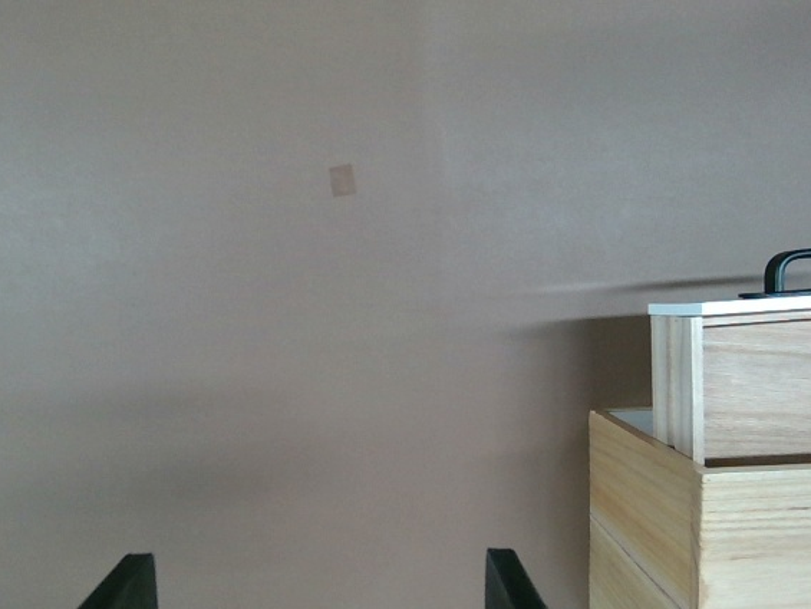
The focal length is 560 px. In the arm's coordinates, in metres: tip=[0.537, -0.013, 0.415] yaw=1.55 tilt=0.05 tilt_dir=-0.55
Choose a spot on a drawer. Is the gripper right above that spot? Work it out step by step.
Drawer: pixel (742, 388)
Where the gripper would land: (360, 356)
Error right in the picture ≈ 0.297 m
Error up in the picture ≈ -0.008 m
Picture right, in the arm's axes = (cos(yaw), sin(yaw)) = (cos(1.55), sin(1.55)) = (0.021, 1.000)
Picture up, in the arm's axes = (-sin(yaw), cos(yaw)) = (-1.000, 0.021)
Move = error right * picture right + error up * picture up = 0.297 * (0.021, 1.000) + (-0.008) * (-1.000, 0.021) = (0.014, 0.297) m
Goal = tip + move = (0.537, -0.013) + (0.014, 0.297) = (0.551, 0.284) m
Length of the move = sqrt(0.014^2 + 0.297^2) = 0.297 m
Lined up (within 0.02 m)? 0.297 >= 0.02, so no
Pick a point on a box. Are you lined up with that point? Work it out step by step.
Box: pixel (699, 560)
Where the gripper would land: (360, 356)
Error right in the picture ≈ 0.242 m
Error up in the picture ≈ -0.119 m
Picture right, in the arm's axes = (cos(yaw), sin(yaw)) = (cos(1.55), sin(1.55)) = (0.021, 1.000)
Picture up, in the arm's axes = (-sin(yaw), cos(yaw)) = (-1.000, 0.021)
Move = error right * picture right + error up * picture up = 0.242 * (0.021, 1.000) + (-0.119) * (-1.000, 0.021) = (0.124, 0.240) m
Goal = tip + move = (0.537, -0.013) + (0.124, 0.240) = (0.661, 0.227) m
Length of the move = sqrt(0.124^2 + 0.240^2) = 0.270 m
Lined up (within 0.02 m)? 0.270 >= 0.02, so no
